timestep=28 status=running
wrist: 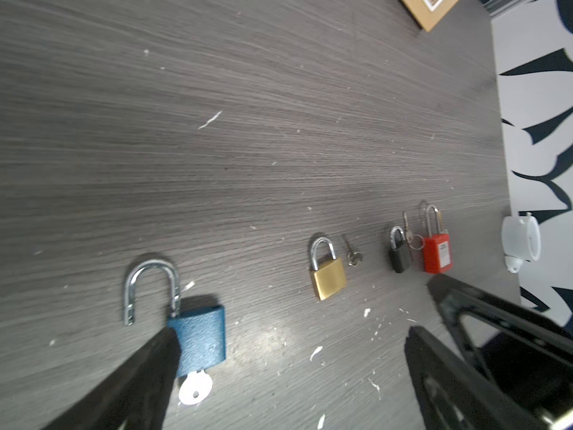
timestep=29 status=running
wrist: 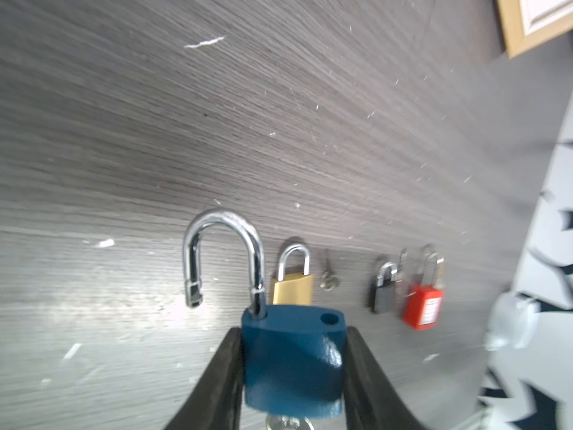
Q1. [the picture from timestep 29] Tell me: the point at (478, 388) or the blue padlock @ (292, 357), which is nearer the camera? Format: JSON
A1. {"value": "blue padlock @ (292, 357)"}

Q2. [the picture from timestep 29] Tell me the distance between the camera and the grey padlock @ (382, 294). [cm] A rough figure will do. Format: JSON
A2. {"value_cm": 25}

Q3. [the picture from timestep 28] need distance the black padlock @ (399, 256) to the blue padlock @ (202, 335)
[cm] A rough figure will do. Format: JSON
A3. {"value_cm": 23}

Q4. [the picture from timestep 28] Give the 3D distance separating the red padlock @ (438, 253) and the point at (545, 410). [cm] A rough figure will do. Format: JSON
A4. {"value_cm": 21}

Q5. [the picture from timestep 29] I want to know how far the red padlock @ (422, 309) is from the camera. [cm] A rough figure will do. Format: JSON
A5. {"value_cm": 28}

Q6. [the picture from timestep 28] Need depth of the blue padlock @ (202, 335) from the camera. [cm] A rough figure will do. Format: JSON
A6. {"value_cm": 16}

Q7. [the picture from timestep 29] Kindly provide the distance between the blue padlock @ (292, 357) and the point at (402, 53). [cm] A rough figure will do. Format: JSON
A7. {"value_cm": 25}

